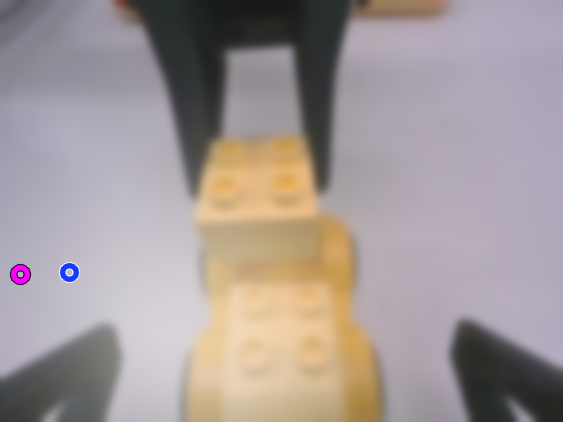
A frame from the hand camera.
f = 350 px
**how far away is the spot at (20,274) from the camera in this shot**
160mm

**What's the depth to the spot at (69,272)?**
160mm

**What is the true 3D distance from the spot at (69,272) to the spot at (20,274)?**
23mm

